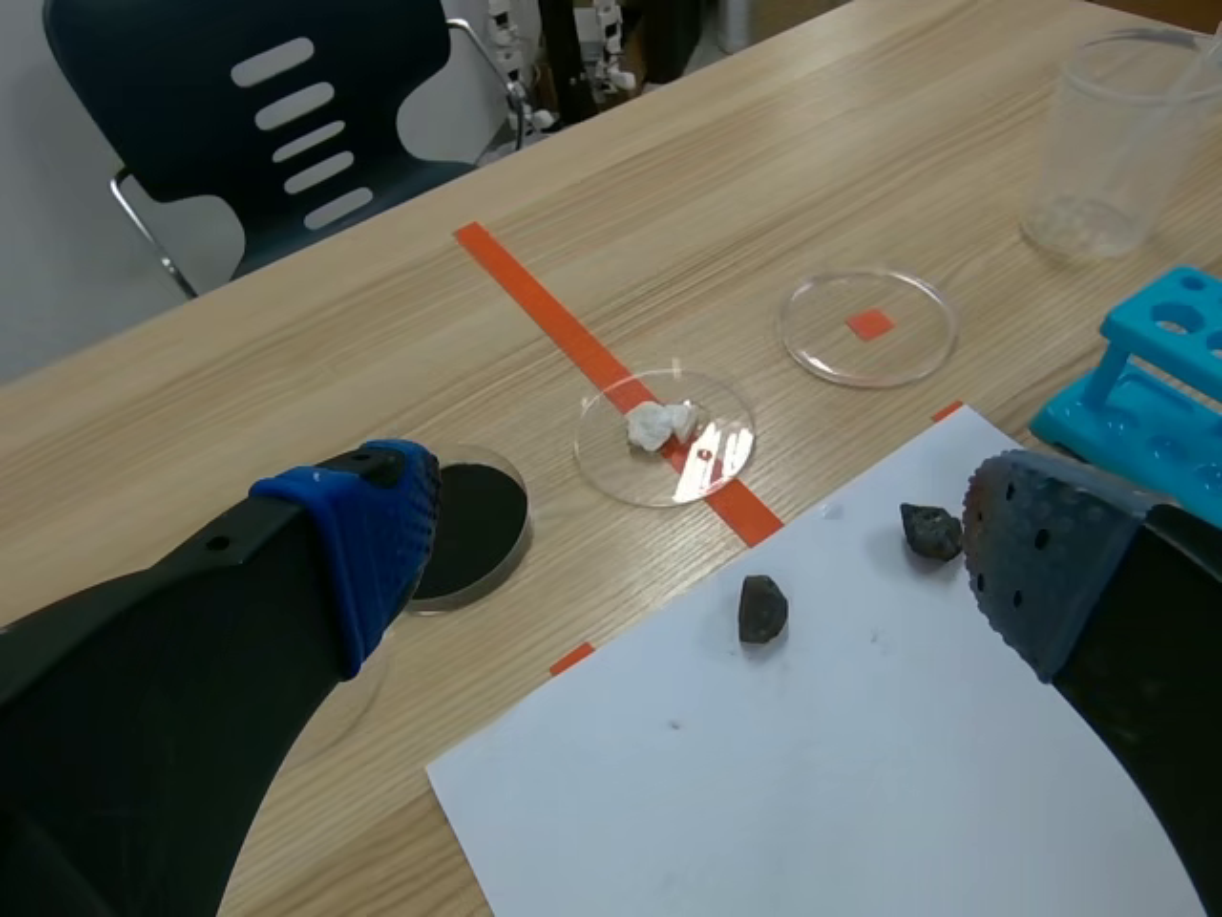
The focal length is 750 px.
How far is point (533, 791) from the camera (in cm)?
28.0
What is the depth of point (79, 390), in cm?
46.3
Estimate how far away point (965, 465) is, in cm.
34.5
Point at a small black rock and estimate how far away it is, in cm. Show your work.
Position in the image: (760, 602)
Edges: (763, 575), (763, 642)
Apparent size = 642 - 575 = 67 px
Actual size ≈ 2.6 cm
Depth = focal length * actual size / apparent size = 750 * 2.6 / 67 = 29.1 cm
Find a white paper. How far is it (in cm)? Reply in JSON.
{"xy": [875, 765], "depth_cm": 27.1}
